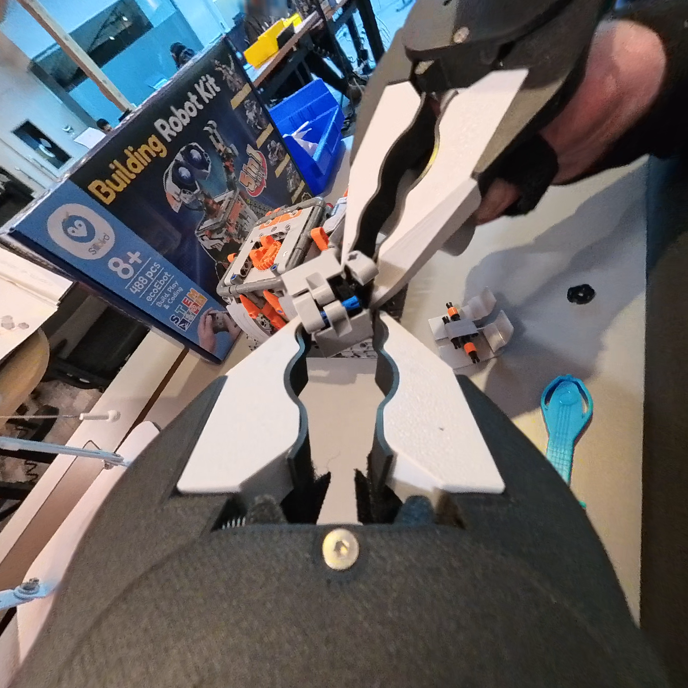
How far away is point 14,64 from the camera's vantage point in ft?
14.63

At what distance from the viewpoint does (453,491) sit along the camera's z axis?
6.2cm

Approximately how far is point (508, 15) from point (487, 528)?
0.552 feet

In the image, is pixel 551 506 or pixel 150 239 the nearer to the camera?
pixel 551 506

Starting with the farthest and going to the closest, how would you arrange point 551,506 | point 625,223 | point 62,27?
point 62,27 > point 625,223 > point 551,506

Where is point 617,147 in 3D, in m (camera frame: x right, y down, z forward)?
(0.142, -0.102, 0.153)

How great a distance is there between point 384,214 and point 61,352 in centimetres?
150.3

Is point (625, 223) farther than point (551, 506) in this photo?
Yes

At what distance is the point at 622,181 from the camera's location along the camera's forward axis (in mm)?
253

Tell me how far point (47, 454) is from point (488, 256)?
2142 millimetres

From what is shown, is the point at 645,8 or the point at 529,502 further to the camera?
the point at 645,8

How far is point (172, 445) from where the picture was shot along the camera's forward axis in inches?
2.79

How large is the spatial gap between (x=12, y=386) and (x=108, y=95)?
7.11 m

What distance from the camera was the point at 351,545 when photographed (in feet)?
0.17

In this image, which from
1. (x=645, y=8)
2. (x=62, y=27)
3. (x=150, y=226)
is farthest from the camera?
(x=62, y=27)

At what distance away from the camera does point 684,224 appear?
0.19m

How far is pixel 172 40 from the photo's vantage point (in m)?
4.84

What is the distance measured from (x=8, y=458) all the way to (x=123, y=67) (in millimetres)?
5993

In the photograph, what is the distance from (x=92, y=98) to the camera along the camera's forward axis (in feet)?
16.07

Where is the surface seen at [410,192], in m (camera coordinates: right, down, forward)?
(0.028, -0.064, 0.124)

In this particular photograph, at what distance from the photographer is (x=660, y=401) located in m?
0.16

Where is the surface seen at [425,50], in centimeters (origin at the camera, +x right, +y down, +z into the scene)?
(3.5, -12.8, 12.8)

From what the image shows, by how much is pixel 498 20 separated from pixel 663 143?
130mm
